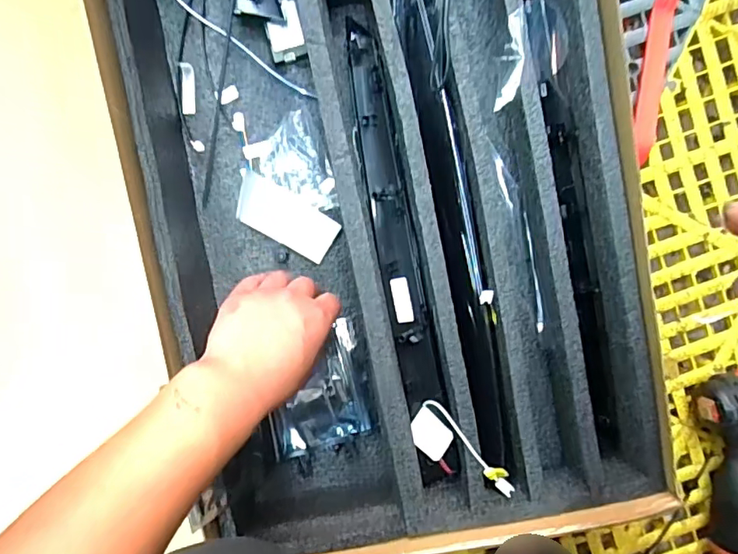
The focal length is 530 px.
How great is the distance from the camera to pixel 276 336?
1.304 ft

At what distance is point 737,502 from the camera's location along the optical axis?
0.587m

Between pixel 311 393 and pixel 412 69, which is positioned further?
pixel 311 393

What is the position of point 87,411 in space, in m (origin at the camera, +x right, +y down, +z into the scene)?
(-0.304, 0.145, 0.563)

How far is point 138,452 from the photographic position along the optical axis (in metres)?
0.311

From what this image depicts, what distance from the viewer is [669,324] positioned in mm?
610

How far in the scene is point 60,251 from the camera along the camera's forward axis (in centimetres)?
55.5

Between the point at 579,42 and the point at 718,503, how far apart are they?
0.528 m

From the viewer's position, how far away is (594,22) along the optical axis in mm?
428

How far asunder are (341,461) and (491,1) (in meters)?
0.465

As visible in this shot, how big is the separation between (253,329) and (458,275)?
19.0 centimetres

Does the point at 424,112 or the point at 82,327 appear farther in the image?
the point at 82,327

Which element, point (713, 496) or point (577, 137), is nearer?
point (577, 137)

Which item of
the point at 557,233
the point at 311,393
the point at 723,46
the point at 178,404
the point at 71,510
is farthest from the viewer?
the point at 723,46

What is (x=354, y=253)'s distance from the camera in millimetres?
448

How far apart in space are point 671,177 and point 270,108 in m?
0.438

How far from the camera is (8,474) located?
527 mm

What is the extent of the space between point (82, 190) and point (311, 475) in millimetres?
397

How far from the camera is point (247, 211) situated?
0.531 m

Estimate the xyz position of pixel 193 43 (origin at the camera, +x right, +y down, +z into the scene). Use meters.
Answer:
(-0.172, -0.228, 0.517)

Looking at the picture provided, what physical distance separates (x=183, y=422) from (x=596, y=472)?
357 mm

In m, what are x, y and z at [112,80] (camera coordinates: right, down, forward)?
(-0.205, -0.157, 0.421)

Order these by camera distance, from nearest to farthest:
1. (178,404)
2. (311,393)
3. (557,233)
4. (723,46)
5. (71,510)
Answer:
(71,510) < (178,404) < (557,233) < (311,393) < (723,46)
